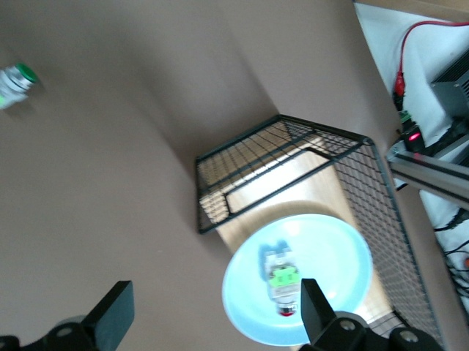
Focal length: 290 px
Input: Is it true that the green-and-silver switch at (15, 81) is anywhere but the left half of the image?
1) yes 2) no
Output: 2
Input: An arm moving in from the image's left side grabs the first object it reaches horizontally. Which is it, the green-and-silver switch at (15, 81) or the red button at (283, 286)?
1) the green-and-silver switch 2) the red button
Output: 1
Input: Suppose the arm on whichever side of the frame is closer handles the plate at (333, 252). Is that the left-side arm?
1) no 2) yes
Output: 1
